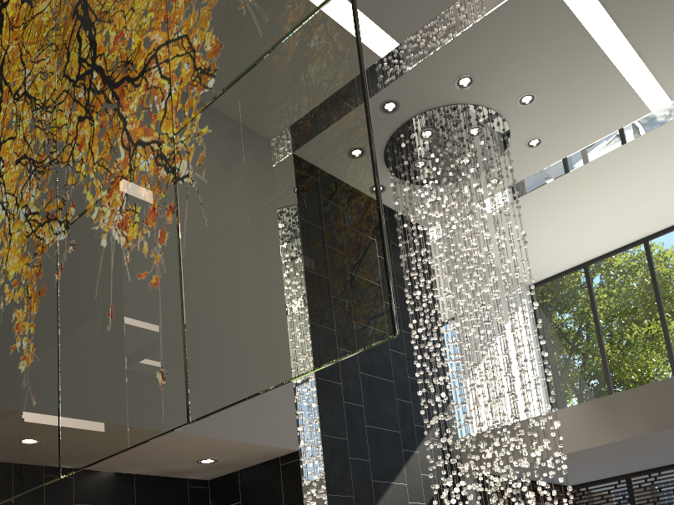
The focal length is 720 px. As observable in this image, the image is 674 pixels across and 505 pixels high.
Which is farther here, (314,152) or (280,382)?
(314,152)

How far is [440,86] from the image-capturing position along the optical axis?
7.18 m

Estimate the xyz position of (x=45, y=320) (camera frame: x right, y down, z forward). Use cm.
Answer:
(-66, 15, 166)

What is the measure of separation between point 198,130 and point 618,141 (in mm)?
7566

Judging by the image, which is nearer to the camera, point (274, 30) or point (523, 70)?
point (274, 30)

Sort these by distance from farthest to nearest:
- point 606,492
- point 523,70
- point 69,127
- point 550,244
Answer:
point 550,244
point 606,492
point 523,70
point 69,127

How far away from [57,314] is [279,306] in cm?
74

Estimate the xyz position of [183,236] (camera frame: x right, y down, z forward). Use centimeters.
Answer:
(-28, -2, 135)

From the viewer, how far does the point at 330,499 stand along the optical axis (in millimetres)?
6134

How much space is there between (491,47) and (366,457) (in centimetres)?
378

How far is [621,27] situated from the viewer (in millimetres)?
6783

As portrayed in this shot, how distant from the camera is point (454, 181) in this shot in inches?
320

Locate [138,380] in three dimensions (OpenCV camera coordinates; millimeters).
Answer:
(-371, 233, 1334)

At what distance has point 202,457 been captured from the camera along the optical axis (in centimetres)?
601

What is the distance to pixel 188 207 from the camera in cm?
136

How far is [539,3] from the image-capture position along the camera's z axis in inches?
255

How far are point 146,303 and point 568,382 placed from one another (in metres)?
9.68

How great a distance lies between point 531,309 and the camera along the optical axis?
21.8 feet

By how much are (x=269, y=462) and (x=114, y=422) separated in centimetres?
520

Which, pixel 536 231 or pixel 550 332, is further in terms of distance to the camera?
pixel 550 332

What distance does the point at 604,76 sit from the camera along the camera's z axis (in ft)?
23.9

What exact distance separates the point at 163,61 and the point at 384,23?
519 centimetres

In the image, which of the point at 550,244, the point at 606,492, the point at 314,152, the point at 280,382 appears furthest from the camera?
the point at 550,244
